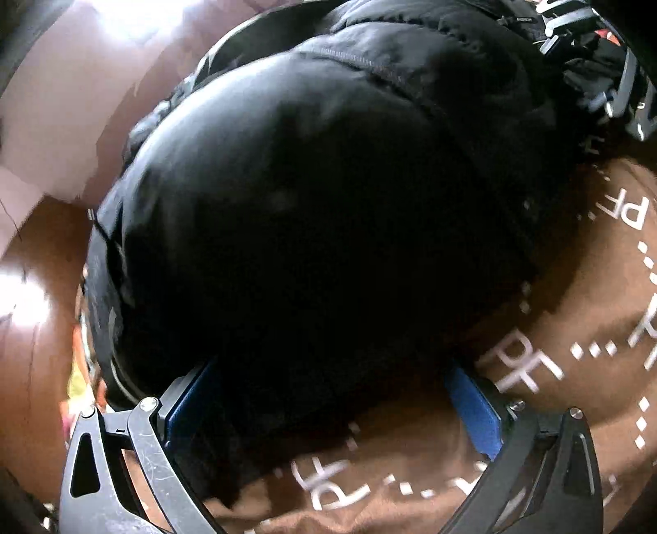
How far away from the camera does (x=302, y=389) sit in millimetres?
95

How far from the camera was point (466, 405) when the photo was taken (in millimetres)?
74

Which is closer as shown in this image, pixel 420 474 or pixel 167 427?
pixel 167 427

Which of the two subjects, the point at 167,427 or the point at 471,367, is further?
the point at 471,367

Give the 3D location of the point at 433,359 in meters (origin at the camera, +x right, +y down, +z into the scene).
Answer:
(0.046, 0.036, 0.099)

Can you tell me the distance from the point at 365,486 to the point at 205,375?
87mm

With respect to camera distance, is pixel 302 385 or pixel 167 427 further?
pixel 302 385

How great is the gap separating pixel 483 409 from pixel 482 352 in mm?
28

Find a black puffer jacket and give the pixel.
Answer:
[329, 206]

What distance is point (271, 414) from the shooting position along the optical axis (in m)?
0.100

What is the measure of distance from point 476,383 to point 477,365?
15mm

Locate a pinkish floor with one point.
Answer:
(82, 103)

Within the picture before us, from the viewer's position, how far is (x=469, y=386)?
0.242 feet

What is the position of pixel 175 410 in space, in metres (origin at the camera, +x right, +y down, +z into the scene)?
(-0.052, 0.045, 0.064)

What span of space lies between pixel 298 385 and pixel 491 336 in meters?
0.081

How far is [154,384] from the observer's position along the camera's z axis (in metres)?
0.100

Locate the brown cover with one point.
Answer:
(575, 329)

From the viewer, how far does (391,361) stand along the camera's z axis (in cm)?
8.9

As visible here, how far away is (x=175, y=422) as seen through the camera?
61 mm

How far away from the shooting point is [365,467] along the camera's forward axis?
0.298 feet
